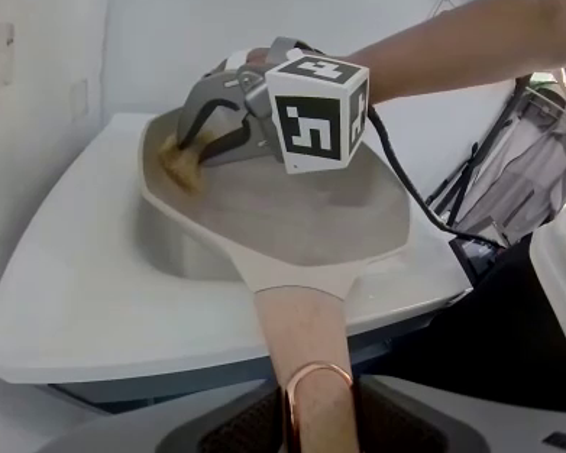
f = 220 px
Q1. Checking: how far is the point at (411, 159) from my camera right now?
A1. It's roughly 23.2 inches from the lens.

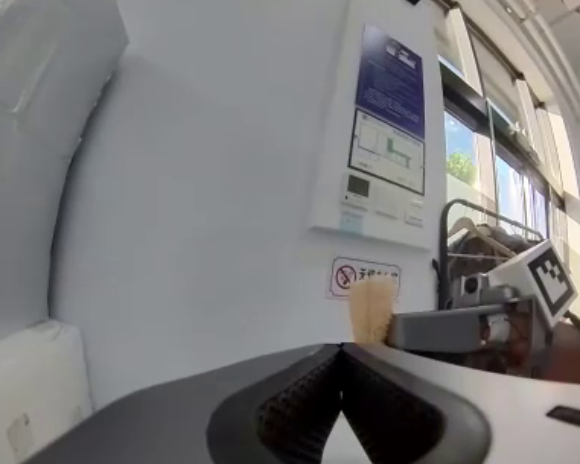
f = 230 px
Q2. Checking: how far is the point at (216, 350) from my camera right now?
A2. It's roughly 20.4 inches from the lens.

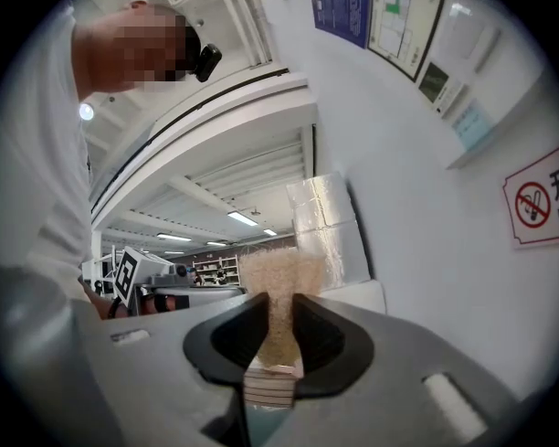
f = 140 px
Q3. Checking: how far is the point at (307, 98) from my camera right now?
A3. It's roughly 37.7 inches from the lens.

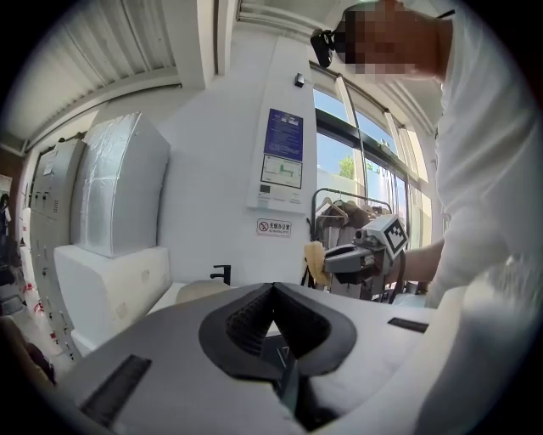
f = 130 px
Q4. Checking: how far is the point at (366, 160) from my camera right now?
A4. It's roughly 62.2 inches from the lens.

